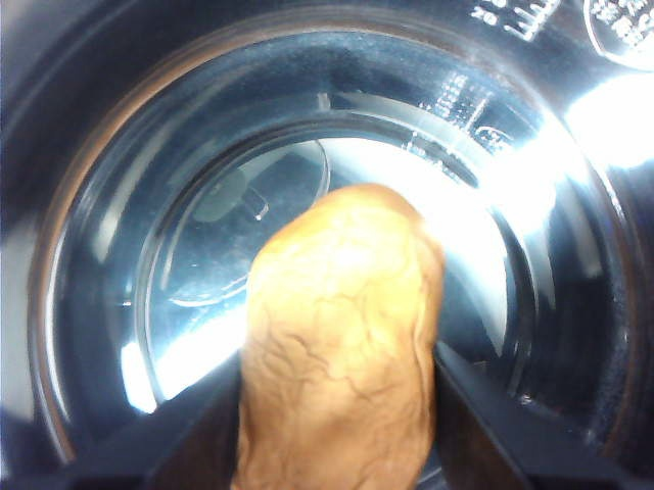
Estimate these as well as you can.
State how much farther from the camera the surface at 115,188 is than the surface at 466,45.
Roughly 2.2 centimetres.

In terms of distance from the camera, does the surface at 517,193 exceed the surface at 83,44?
Yes.

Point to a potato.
342,348

